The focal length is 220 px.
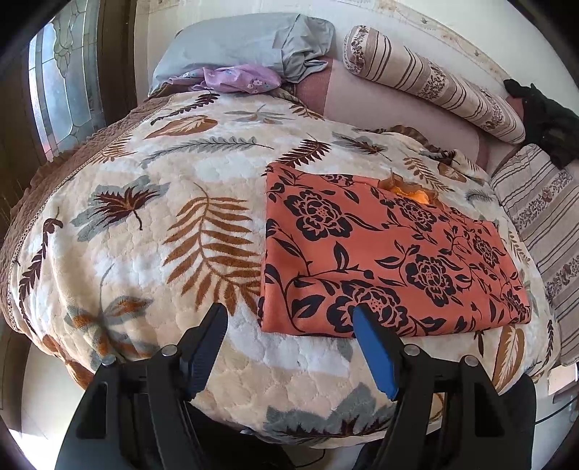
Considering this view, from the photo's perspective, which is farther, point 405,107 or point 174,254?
point 405,107

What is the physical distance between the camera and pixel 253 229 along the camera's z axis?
245 millimetres

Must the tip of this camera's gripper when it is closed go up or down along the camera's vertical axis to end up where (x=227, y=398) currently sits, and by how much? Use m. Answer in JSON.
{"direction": "down", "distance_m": 0.087}

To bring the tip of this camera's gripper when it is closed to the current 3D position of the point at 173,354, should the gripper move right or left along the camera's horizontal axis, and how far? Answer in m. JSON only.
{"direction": "left", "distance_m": 0.043}

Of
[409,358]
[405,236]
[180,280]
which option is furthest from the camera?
[405,236]

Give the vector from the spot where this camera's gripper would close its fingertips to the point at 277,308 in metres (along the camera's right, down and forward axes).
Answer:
(-0.008, 0.011, 0.034)

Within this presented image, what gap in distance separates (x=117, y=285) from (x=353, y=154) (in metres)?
0.454

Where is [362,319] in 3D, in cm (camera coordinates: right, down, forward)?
(3.5, 3.4, 9.9)

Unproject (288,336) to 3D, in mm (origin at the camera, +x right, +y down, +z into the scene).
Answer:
(0, 75, 179)

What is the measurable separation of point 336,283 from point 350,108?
0.613 metres

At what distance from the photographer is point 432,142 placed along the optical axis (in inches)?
22.11

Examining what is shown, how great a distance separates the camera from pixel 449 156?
0.528 m

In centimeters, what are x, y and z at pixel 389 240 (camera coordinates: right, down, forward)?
(11.7, -1.0, 23.9)

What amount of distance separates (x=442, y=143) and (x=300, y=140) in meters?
0.532

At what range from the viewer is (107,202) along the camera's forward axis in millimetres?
229

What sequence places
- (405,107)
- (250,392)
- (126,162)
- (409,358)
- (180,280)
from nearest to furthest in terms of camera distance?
(409,358)
(250,392)
(180,280)
(126,162)
(405,107)

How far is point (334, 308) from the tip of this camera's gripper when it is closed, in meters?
0.054

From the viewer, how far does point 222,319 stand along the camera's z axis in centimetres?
10.1

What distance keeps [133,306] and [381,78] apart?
759mm

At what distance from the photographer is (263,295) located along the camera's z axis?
0.171 m

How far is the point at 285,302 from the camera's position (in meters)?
0.166

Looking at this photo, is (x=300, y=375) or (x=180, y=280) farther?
(x=180, y=280)

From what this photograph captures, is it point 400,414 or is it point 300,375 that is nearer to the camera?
point 400,414

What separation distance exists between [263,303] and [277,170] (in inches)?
7.21

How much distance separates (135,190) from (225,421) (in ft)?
0.990

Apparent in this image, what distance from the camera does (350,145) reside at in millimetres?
459

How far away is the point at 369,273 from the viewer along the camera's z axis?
20.4 cm
